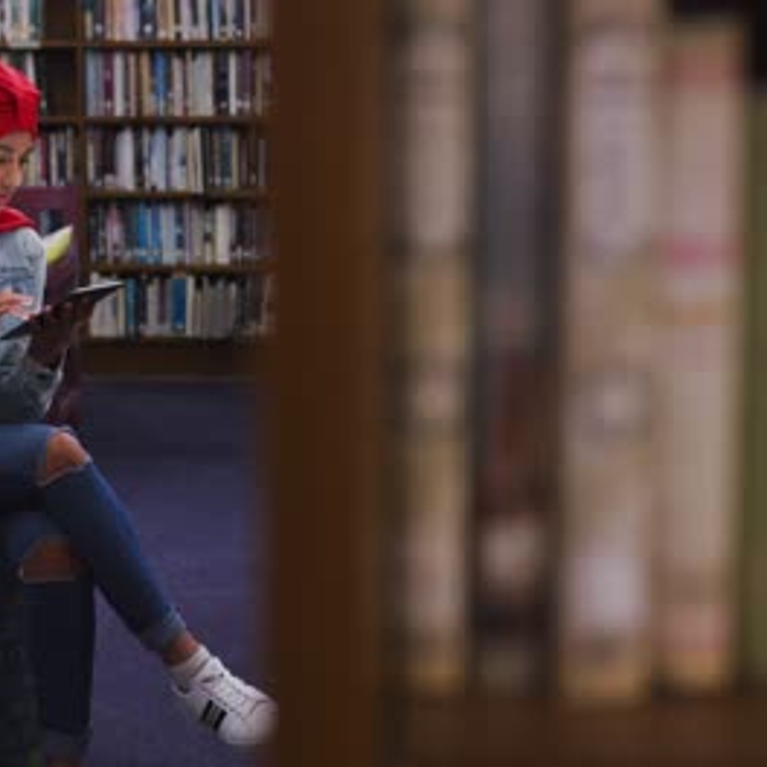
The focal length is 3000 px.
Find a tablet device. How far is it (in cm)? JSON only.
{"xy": [68, 300], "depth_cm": 432.5}
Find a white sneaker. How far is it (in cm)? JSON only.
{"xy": [228, 707], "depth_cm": 458.4}
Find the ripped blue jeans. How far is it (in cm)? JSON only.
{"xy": [15, 524], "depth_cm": 433.7}
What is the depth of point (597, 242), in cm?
233.1
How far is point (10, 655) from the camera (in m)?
4.346
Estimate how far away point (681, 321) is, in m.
2.350
